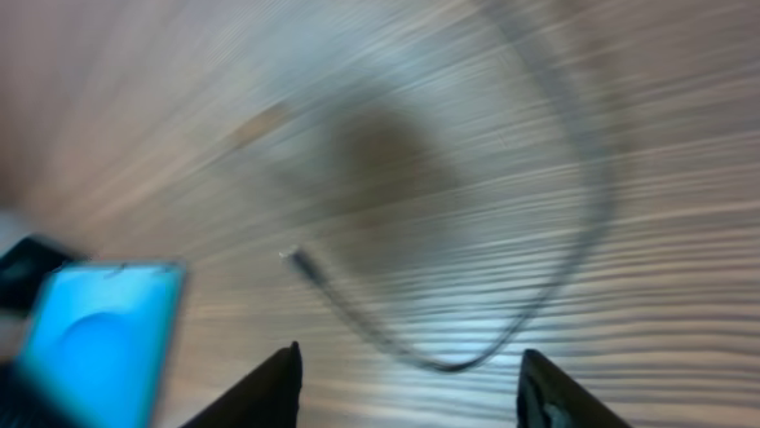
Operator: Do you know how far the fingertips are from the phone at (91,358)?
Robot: 147 mm
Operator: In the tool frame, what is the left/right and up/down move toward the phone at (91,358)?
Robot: left by 128 mm and down by 50 mm
